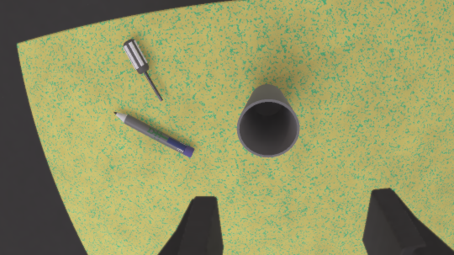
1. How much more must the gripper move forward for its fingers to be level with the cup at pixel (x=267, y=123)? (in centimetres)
32.9 centimetres ahead.
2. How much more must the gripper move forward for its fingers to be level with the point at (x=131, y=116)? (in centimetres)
35.1 centimetres ahead.
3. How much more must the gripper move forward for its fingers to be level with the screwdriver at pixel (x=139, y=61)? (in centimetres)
34.1 centimetres ahead.
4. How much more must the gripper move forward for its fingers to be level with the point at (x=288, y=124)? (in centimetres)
28.8 centimetres ahead.
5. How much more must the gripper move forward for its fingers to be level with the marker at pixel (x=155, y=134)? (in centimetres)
34.3 centimetres ahead.
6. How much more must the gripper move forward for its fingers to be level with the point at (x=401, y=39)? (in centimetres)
35.7 centimetres ahead.
